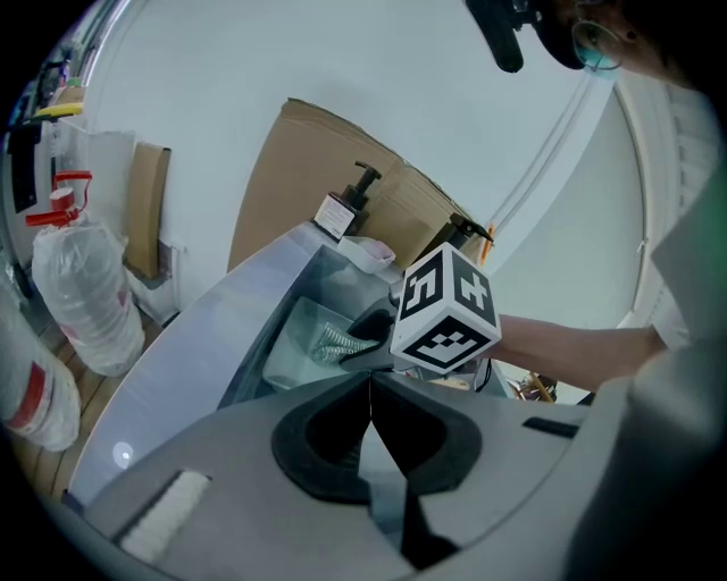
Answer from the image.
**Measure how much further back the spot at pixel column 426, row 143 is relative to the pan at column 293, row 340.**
Roughly 67 millimeters.

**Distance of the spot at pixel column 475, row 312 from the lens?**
Roughly 107 millimeters.

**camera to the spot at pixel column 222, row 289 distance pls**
Roughly 104 millimeters.

